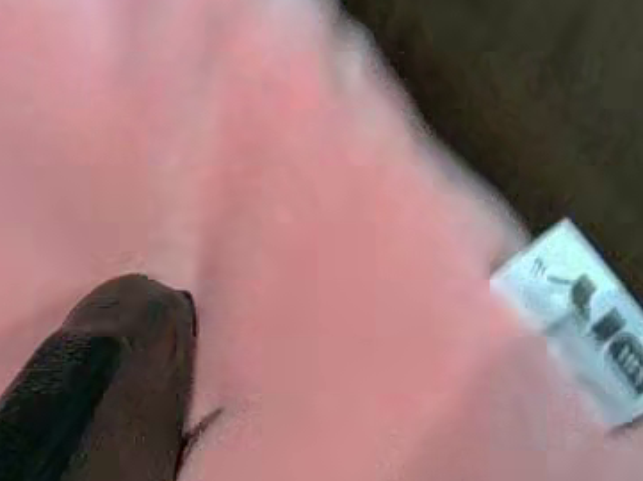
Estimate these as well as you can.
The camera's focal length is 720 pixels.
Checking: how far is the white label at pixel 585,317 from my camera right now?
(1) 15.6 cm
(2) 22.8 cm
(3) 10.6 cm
3
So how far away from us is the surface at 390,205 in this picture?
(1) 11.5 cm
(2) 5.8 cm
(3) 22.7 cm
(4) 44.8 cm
1
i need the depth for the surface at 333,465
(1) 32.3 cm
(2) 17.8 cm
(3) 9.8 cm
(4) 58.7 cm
3
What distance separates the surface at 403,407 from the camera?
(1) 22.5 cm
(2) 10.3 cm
2
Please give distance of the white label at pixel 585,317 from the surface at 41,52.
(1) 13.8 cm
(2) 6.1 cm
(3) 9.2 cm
3
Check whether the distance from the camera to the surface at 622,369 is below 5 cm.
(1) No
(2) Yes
1
